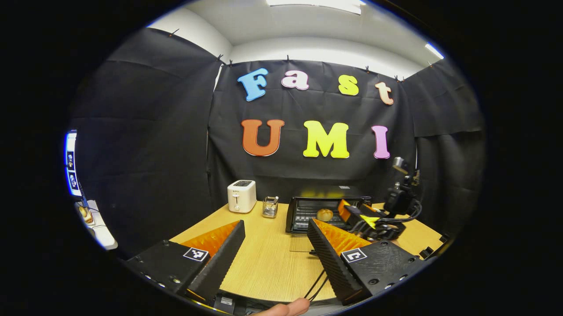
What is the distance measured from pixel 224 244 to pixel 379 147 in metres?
1.08

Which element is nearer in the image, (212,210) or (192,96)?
(192,96)

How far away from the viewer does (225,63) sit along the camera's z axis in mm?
926

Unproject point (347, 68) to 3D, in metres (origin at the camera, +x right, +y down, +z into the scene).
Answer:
(0.598, -0.930, 0.871)

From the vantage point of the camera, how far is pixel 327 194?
0.48m

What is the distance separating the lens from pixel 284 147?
91.0 cm

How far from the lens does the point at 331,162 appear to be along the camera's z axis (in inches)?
34.45

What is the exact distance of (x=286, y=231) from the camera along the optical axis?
1.567 feet

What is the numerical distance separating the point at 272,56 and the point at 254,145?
991 mm

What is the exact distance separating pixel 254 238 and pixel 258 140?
2.246 feet

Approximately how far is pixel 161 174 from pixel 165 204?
0.20 m

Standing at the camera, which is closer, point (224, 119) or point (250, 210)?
point (250, 210)

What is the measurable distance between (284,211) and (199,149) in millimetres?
697

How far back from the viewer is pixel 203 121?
0.84 meters

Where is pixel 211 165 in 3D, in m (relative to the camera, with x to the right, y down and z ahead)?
(-0.485, 0.038, 0.921)

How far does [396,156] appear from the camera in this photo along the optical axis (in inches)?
31.81

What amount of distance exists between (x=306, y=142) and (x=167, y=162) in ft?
2.87

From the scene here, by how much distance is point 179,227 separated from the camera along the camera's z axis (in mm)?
625

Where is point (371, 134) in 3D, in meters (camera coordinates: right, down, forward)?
(0.666, -0.223, 0.850)

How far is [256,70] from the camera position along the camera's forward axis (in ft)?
3.07

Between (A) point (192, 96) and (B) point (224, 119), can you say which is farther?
(B) point (224, 119)
